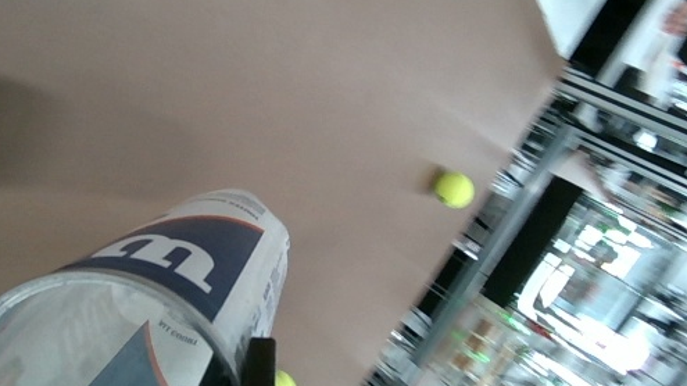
### Moving the can at (129,325) only sideways to close the gap with the tennis ball at (454,188), does it go right or left?
A. right
B. left
A

### Towing the can at (129,325) and the tennis ball at (454,188) away from the lens together, is the can at (129,325) the trailing one?
A. yes
B. no
A

### When painting this scene from back to front, would the can at (129,325) be painted after the tennis ball at (454,188)?
A. no
B. yes
B

### If someone who confuses left with right were asked to point at the object on the right here, which would they point at, the can at (129,325) or the tennis ball at (454,188)?
A. the can
B. the tennis ball
A

